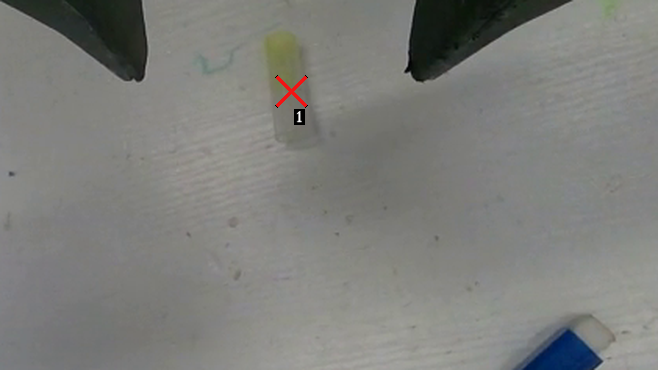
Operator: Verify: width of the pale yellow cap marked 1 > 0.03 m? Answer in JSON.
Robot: {"result": false}
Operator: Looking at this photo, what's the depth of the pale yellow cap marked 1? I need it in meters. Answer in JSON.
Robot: {"result_m": 0.225}
